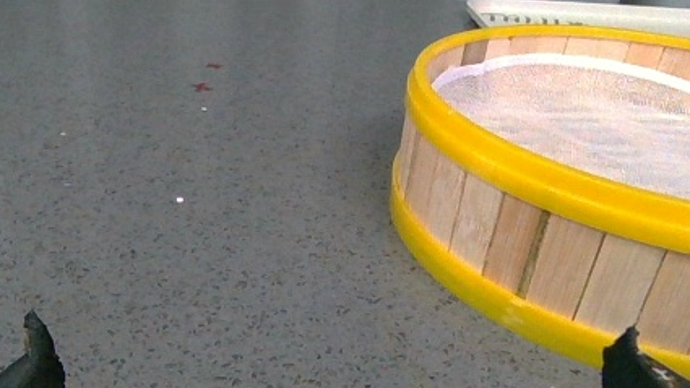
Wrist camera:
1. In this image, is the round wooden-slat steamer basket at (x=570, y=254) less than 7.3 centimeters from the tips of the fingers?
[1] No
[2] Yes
1
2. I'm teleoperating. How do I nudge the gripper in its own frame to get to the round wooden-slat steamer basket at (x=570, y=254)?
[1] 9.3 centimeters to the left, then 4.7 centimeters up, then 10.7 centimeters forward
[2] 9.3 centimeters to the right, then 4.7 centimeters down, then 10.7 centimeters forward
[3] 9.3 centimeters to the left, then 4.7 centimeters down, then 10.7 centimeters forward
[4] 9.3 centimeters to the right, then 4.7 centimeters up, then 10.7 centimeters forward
2
